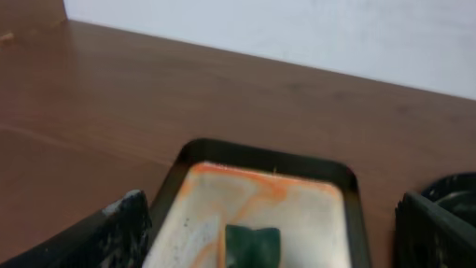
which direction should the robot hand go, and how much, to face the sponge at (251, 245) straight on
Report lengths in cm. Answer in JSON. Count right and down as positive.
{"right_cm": -1.8, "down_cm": 14.3}

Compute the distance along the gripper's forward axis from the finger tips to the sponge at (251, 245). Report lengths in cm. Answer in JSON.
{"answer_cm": 9.9}

